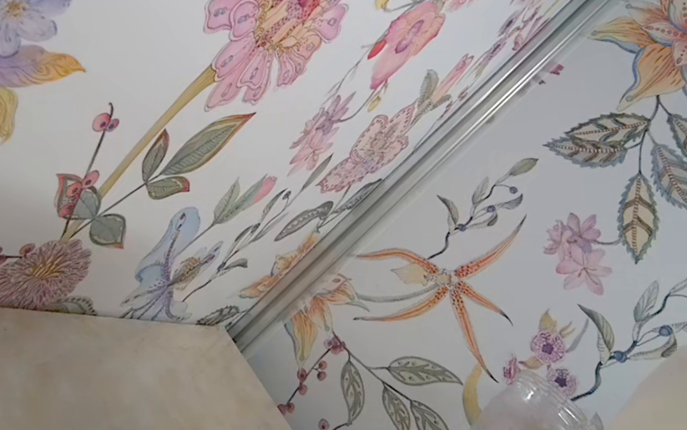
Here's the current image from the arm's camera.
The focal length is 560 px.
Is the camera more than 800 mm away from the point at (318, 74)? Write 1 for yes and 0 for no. 0
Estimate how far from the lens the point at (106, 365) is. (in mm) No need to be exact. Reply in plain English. That's 435 mm.
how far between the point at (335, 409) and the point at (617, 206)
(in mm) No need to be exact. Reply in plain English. 439 mm
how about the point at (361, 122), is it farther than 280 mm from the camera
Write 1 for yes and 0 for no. 1
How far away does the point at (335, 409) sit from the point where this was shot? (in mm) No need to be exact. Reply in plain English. Looks like 805 mm.
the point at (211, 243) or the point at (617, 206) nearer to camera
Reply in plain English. That would be the point at (211, 243).
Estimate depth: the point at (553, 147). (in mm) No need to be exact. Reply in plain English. Approximately 828 mm.
